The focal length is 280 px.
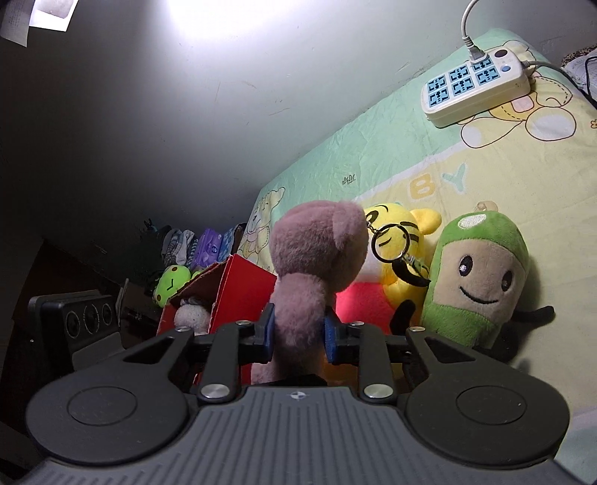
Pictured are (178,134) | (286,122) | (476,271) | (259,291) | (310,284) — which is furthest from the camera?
(178,134)

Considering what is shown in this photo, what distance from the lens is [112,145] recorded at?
76.3 centimetres

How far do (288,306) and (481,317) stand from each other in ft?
0.412

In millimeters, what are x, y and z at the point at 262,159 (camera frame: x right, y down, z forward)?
(-103, -228, 732)

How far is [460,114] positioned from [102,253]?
7.248 feet

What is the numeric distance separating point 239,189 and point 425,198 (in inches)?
25.85

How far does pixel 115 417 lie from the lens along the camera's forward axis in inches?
1.54

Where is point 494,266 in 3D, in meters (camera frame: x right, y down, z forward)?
(0.125, 0.015, 0.148)

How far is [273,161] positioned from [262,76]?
254 mm

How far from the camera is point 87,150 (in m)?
0.794

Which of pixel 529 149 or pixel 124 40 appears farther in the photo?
pixel 124 40

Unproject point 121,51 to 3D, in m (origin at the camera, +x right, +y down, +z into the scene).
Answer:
(-0.450, -0.482, 0.465)

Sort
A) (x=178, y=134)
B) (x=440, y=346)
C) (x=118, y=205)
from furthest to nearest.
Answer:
(x=118, y=205) → (x=178, y=134) → (x=440, y=346)

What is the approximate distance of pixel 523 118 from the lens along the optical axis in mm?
221

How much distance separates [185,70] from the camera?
522 millimetres

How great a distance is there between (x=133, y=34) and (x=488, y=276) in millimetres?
779

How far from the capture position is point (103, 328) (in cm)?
16.1

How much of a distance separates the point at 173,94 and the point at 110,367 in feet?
2.362

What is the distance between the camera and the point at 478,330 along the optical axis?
0.147 meters

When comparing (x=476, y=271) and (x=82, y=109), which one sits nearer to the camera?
(x=476, y=271)

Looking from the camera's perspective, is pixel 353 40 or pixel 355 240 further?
pixel 353 40

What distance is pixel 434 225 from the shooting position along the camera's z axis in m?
0.229

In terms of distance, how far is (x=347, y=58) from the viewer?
0.456 m
